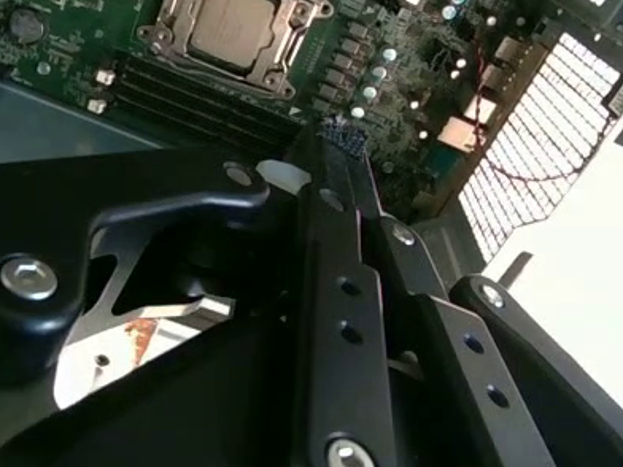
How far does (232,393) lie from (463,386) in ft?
0.100

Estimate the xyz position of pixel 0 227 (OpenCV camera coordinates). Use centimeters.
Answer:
(-3.9, -0.1, 7.7)

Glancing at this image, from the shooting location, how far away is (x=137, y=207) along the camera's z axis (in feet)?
0.307

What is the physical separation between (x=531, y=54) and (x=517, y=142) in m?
0.057

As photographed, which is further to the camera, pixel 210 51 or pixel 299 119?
pixel 299 119

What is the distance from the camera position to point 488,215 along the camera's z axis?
0.343m

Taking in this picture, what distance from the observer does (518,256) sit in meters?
0.296

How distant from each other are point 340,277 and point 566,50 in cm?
28.2

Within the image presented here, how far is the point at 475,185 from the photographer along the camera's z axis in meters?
0.372

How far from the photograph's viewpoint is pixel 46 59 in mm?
377

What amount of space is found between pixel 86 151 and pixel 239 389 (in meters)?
0.319

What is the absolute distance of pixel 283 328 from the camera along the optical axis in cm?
9.2

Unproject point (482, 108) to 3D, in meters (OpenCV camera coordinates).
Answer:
(0.099, -0.073, 0.368)

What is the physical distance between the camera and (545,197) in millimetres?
290

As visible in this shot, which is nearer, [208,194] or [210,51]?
[208,194]

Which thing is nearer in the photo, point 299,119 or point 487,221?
point 487,221

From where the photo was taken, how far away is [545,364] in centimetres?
10.5

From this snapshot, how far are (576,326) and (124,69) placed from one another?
1.327 ft

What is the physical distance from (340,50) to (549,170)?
5.72 inches

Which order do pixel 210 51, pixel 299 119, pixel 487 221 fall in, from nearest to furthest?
pixel 487 221, pixel 210 51, pixel 299 119

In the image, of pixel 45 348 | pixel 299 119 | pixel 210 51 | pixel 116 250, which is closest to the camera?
pixel 45 348

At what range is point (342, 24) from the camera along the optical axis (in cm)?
36.7

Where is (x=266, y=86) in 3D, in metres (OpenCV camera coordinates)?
(-0.028, -0.091, 0.383)
